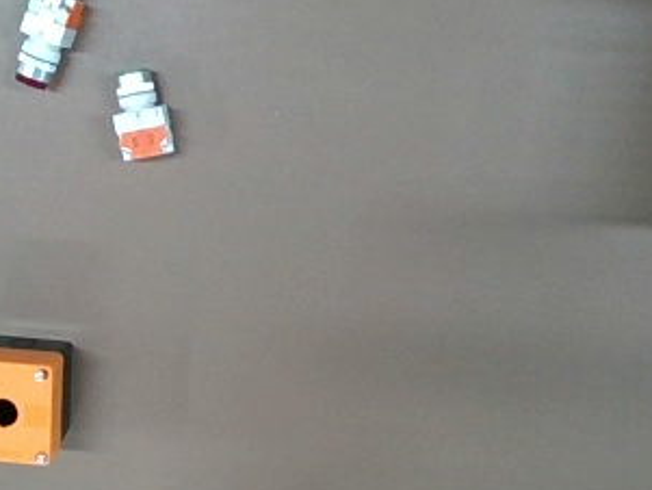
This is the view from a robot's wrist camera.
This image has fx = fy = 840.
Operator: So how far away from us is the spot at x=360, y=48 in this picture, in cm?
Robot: 61.9 cm
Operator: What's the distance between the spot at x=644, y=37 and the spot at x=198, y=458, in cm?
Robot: 46.1 cm
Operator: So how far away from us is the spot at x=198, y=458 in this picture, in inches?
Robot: 26.3 in
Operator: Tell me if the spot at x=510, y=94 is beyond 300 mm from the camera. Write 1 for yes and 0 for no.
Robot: 1
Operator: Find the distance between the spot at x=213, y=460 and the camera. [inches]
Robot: 26.3 in
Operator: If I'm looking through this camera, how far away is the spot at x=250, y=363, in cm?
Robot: 65.6 cm
